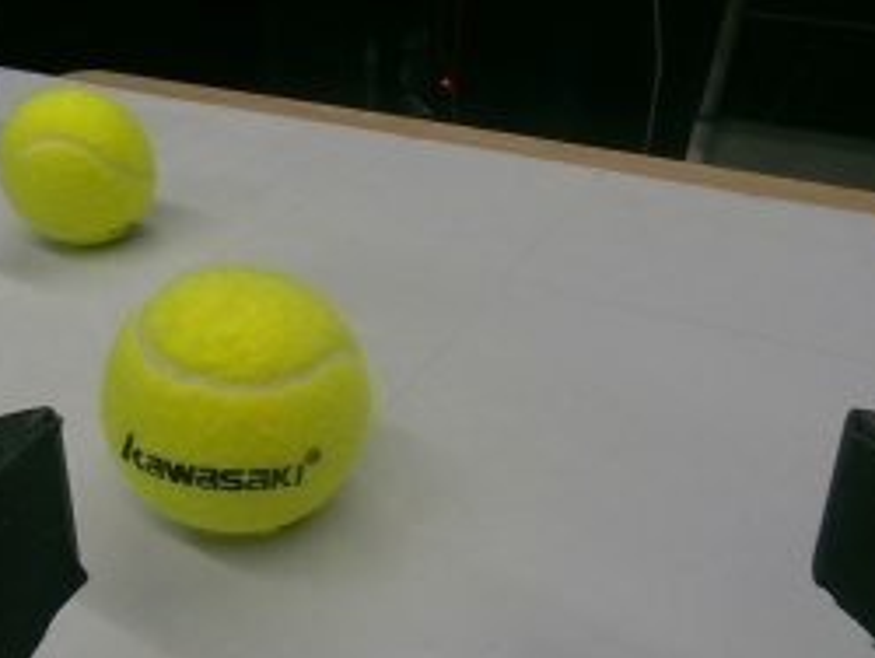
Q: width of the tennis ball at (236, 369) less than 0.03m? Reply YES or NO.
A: NO
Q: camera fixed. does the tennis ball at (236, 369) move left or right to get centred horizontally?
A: right
